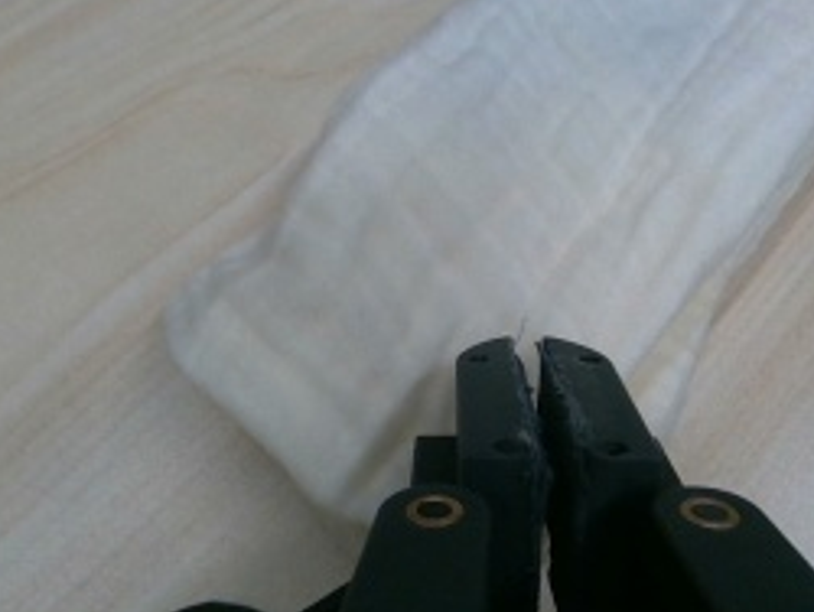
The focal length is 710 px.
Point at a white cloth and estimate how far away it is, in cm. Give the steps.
Location: (564, 161)
Endpoints: (421, 43), (718, 302)
Apparent span = √((718 - 421)² + (302 - 43)²) = 394 px
Physical span ≈ 7.8 cm
Depth = focal length × physical span / apparent span = 710 × 7.8 / 394 = 14.1 cm
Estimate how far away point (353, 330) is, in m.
0.11
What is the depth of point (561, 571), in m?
0.08
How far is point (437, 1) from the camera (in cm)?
15.6
